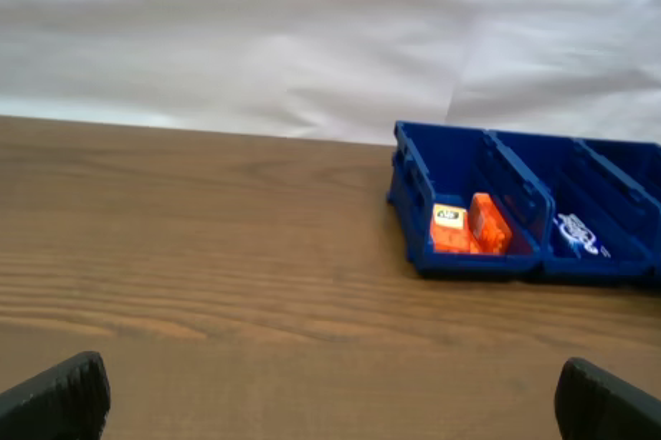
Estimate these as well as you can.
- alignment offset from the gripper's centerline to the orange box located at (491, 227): 124 millimetres right, 111 millimetres down
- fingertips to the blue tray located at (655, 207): 393 millimetres
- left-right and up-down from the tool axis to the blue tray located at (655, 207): 255 millimetres right, 90 millimetres down
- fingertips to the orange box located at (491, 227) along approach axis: 283 millimetres
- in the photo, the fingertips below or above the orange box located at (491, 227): below
